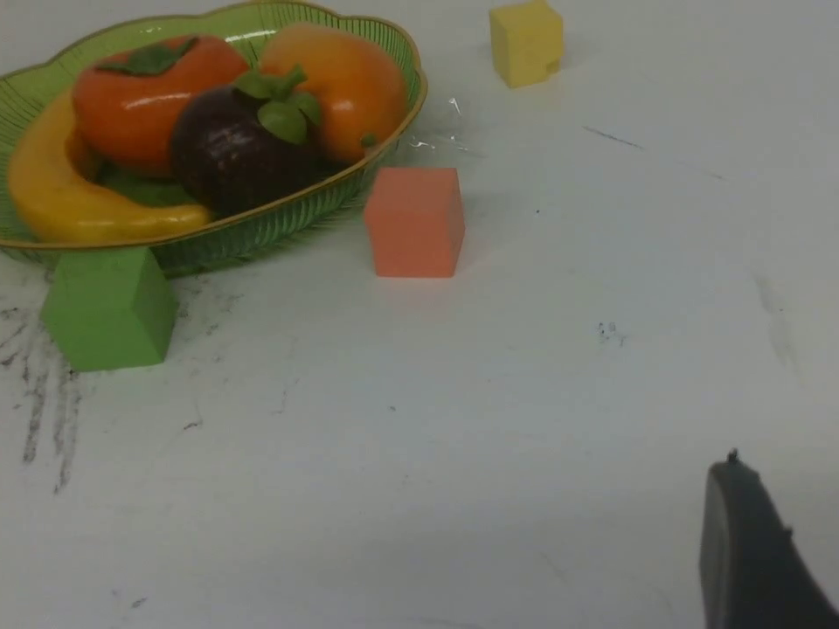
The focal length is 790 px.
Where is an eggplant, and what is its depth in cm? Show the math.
Location: (244, 141)
Edge pixels: (173, 174), (319, 111)
Span in pixels = √((319 - 173)² + (174 - 111)²) = 159 px
Real span ≈ 7.4 cm
Depth = focal length × real span / span in pixels = 790 × 7.4 / 159 = 36.8 cm
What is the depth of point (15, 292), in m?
0.38
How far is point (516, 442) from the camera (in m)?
0.30
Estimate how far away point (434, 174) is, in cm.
36.3
